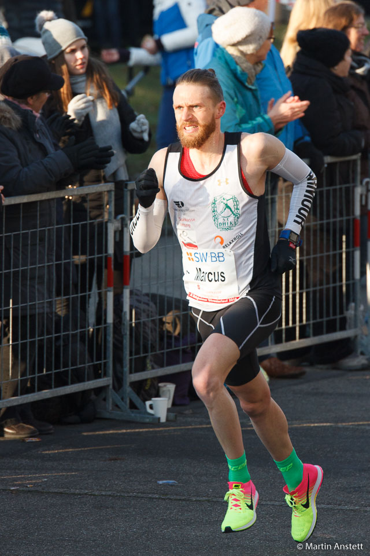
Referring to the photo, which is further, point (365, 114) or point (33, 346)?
point (365, 114)

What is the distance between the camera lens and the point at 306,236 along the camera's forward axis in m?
15.8

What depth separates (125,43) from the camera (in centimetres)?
5184

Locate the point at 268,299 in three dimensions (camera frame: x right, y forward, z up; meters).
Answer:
(0.40, 9.34, -0.10)

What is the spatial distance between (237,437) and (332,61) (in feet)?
23.7

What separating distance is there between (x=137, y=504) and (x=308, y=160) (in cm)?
573

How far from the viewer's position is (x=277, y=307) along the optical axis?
371 inches

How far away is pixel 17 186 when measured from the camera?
472 inches

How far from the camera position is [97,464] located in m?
11.4

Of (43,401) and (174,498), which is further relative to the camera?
(43,401)

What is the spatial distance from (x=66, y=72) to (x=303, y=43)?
2.67 metres

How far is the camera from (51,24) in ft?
46.0

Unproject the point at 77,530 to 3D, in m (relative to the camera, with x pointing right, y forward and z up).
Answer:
(-0.51, 9.25, -1.20)

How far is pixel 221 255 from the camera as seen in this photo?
9305 mm

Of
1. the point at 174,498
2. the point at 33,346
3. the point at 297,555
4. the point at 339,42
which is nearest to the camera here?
the point at 297,555

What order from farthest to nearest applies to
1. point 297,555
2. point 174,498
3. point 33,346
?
1. point 33,346
2. point 174,498
3. point 297,555

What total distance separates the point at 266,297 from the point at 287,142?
5790 mm

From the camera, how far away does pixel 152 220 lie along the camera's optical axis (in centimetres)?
943

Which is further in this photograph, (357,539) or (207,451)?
(207,451)

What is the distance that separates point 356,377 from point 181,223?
6.57m

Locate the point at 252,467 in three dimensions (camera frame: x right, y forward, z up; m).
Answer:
(0.39, 11.23, -1.09)

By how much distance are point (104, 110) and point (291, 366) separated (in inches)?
123

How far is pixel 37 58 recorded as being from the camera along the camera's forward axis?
40.6ft
